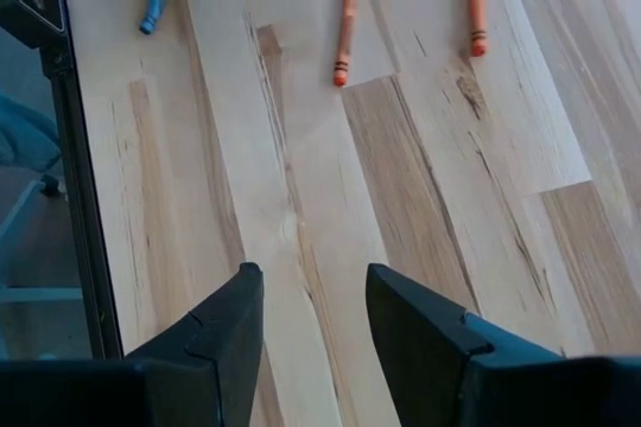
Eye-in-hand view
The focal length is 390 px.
Q: For the orange-red crayon @ [341, 77], what's the left/right correction for the gripper?
A. left 2.8 cm
B. right 2.8 cm
A: B. right 2.8 cm
Q: by how far is the orange-red crayon @ [341, 77] above or below the gripper axis in the wrist cam image
A. down 5.0 cm
B. up 5.0 cm
A: B. up 5.0 cm
Q: Forward distance along the gripper's pointing direction, fingertips to the orange-red crayon @ [341, 77]?
A. 59.2 cm
B. 10.1 cm
C. 32.8 cm
D. 18.2 cm
A: D. 18.2 cm
